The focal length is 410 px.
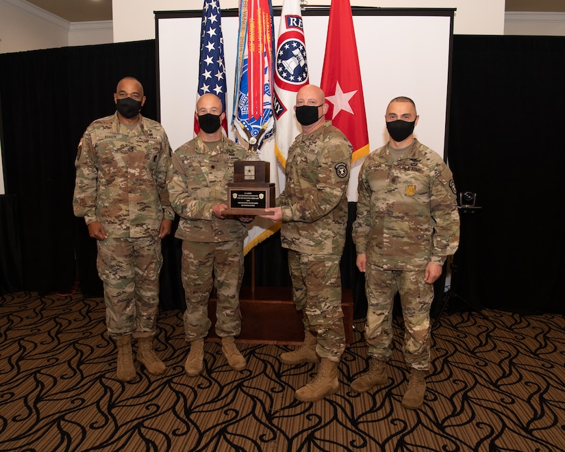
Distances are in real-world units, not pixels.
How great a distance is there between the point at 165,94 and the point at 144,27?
0.88m

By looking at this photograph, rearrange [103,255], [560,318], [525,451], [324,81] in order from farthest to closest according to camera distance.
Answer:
1. [560,318]
2. [324,81]
3. [103,255]
4. [525,451]

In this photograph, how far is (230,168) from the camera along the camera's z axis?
8.30ft

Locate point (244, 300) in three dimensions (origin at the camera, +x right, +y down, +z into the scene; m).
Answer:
(-0.27, 0.54, 2.98)

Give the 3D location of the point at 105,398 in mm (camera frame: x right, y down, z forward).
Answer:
(-993, 968, 2305)

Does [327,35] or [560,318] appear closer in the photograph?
[327,35]

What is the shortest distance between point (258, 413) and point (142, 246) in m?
1.19

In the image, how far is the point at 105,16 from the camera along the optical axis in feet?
18.0

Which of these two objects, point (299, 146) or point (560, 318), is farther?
point (560, 318)

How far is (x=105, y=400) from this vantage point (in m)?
2.28

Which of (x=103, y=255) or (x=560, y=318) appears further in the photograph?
(x=560, y=318)

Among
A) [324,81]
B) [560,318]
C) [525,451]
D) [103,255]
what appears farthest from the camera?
[560,318]

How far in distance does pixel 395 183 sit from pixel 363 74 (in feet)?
4.64

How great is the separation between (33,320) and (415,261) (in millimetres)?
3152

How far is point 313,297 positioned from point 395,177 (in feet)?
2.67

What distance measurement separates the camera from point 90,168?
2.46 metres

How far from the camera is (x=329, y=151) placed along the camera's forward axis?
7.27 feet

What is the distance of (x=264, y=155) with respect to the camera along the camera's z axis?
2.95 meters

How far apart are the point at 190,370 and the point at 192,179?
1.18m

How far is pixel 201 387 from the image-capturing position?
2.42 metres

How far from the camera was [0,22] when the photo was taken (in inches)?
180

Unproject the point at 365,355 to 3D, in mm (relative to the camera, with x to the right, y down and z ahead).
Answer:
(581, 906, 2877)

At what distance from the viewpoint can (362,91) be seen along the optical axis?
2.96 meters
